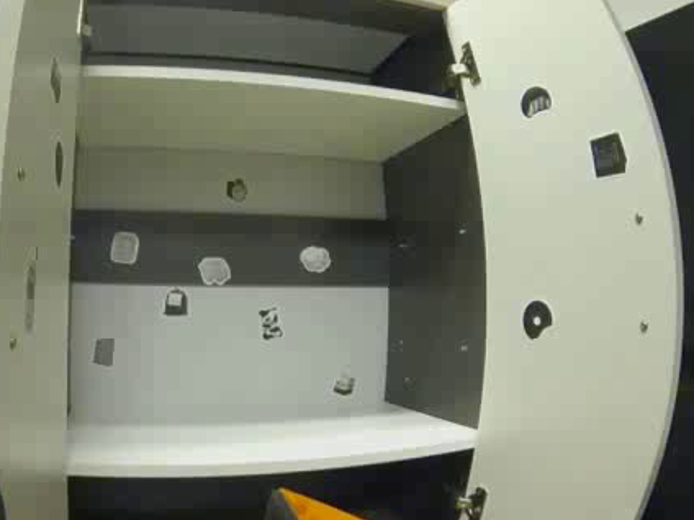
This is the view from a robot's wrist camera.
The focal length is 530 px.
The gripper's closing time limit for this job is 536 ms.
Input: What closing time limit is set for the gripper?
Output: The gripper's closing time limit is 536 ms.
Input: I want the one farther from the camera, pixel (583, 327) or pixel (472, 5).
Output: Pixel (472, 5)
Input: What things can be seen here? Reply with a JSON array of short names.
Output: ["cabinet", "cabinet doors", "shelves", "stickers", "hinges", "orange and black object"]
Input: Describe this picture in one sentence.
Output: An open white cabinet with dark inner sides stands empty, with small black, white and grey stickers on its back panel and doors.
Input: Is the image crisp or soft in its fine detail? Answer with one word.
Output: Soft
